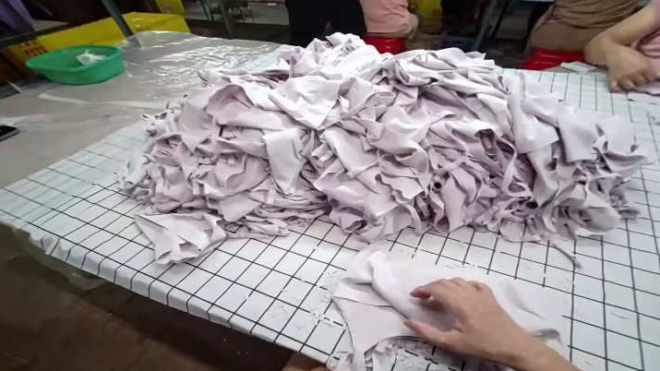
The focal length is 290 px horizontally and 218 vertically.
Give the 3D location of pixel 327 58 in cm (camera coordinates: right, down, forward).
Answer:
(-0.5, -31.9, 60.2)

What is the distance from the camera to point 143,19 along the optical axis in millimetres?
1718

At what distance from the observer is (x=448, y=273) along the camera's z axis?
423 millimetres

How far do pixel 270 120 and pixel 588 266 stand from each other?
0.588 metres

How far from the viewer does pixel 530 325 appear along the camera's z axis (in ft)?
1.147

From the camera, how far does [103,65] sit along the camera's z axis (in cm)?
106.0

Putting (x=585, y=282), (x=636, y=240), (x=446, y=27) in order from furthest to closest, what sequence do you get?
(x=446, y=27) > (x=636, y=240) > (x=585, y=282)

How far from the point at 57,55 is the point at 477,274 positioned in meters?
1.566

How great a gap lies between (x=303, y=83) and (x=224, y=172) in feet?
0.791

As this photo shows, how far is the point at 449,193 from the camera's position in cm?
45.2

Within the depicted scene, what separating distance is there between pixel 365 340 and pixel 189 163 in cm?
47.0

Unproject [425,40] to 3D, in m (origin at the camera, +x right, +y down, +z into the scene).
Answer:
(0.869, -1.728, 2.848)

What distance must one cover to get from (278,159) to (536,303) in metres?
0.471

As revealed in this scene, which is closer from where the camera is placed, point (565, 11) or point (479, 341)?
point (479, 341)

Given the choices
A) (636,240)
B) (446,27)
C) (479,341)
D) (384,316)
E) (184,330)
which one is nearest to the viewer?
(479,341)

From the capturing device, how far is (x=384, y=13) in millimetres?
2064

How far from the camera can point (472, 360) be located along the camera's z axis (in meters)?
0.322

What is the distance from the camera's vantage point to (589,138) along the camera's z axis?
0.441 metres

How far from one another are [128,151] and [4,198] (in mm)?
266

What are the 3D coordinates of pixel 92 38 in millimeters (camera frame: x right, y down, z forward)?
(-1278, -1036, 1734)

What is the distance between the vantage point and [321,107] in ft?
1.646

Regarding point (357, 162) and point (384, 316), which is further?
point (357, 162)
